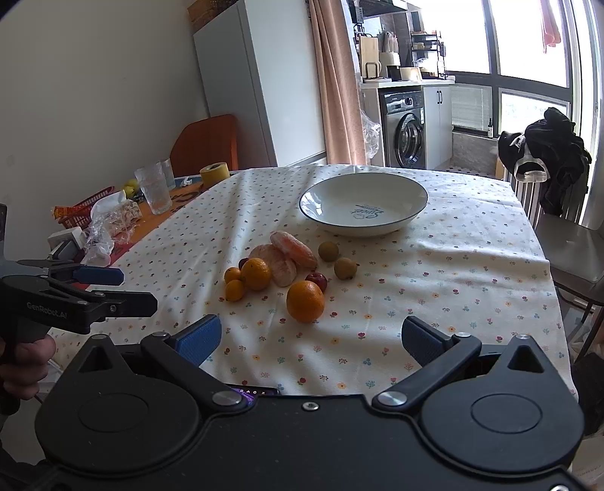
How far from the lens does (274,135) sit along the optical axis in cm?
116.8

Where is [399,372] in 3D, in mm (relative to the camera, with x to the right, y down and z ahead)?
(78, 108, 222)

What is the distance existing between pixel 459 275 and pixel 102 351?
0.343 m

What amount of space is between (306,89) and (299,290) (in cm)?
122.2

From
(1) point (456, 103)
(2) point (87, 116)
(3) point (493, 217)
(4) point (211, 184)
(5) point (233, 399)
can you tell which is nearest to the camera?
(5) point (233, 399)

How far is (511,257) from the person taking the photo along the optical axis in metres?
0.295

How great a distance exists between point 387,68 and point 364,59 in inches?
19.62

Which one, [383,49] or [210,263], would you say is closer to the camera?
[210,263]

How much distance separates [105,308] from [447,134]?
113.91 inches

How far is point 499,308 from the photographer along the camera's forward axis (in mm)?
250

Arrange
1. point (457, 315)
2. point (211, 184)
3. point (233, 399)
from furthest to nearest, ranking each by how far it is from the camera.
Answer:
point (211, 184) > point (457, 315) > point (233, 399)

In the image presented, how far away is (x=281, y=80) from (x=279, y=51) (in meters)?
0.140

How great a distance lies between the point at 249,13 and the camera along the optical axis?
84.6cm

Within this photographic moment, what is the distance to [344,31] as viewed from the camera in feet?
3.647

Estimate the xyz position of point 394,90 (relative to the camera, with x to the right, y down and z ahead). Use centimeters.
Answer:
(56.8, -106.8, 161.7)

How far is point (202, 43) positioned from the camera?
3.669 ft

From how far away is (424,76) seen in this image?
80.62 inches

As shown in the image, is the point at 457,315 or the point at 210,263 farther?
the point at 210,263

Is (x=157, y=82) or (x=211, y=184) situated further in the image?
(x=157, y=82)

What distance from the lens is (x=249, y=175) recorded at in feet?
2.434

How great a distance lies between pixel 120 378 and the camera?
0.181ft

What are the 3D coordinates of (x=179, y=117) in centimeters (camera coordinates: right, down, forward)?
(-71.7, -72.7, 131.0)

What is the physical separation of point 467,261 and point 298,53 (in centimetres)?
123.9
